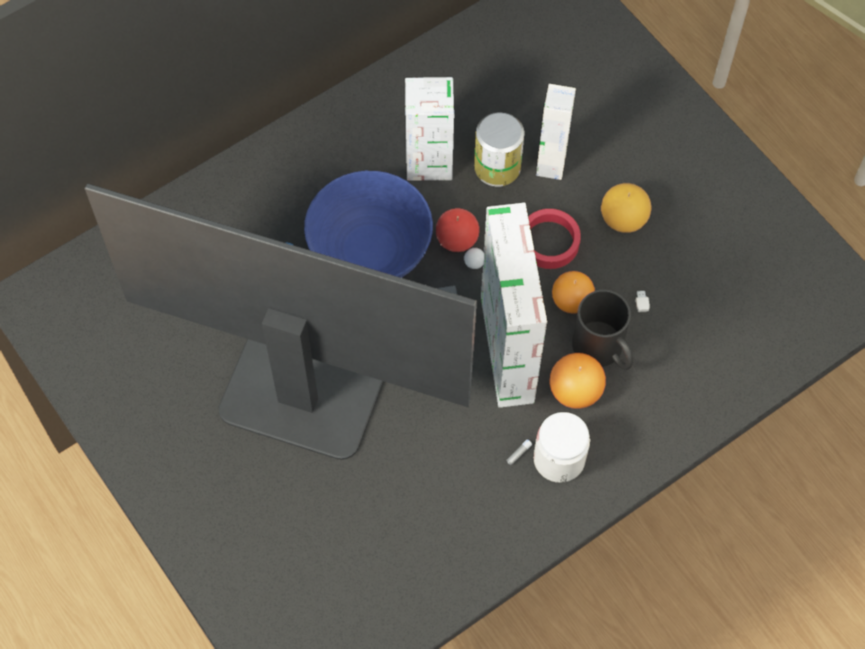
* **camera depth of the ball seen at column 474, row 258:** 2.52 metres.
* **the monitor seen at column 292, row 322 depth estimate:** 2.19 metres.
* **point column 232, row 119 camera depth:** 2.67 metres.
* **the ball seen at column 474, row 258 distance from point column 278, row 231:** 0.32 metres.
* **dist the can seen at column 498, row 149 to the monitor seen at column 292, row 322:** 0.51 metres.
